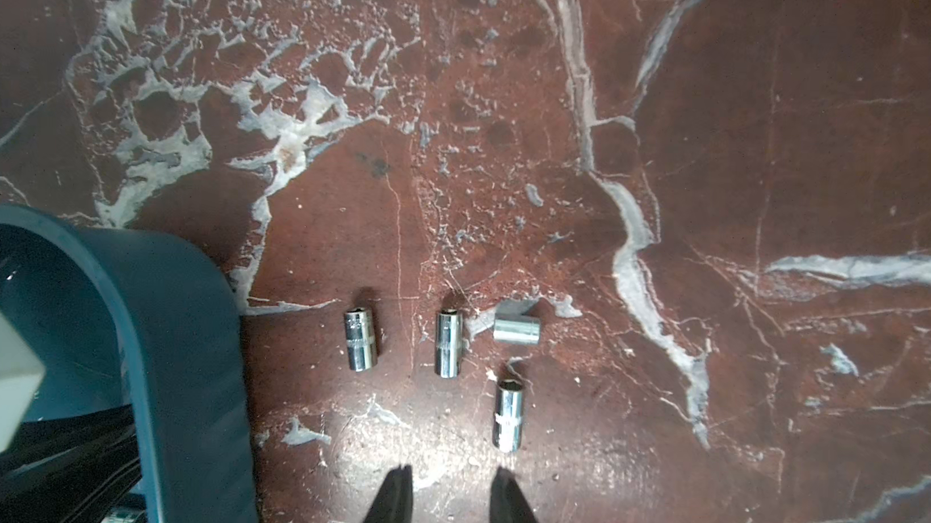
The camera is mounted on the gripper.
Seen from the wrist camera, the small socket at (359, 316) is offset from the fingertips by 4.0 centimetres to the left.
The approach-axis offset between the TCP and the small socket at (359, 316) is 7.9 centimetres.
